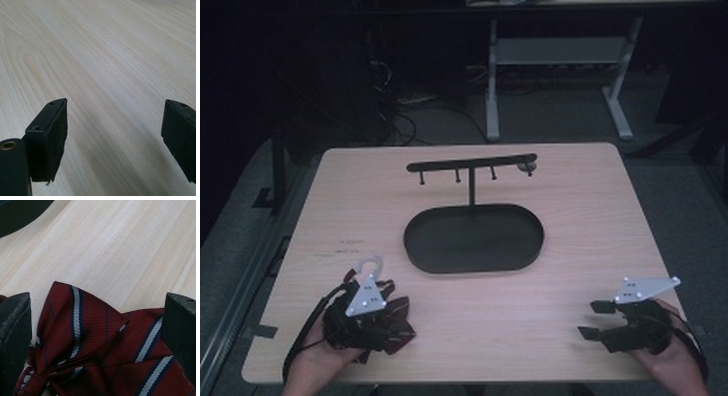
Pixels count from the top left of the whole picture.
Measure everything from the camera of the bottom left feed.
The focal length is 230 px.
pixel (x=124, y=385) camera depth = 12.9 centimetres.
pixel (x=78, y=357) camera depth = 13.1 centimetres.
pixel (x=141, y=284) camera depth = 15.6 centimetres.
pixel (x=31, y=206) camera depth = 17.2 centimetres.
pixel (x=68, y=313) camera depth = 13.7 centimetres.
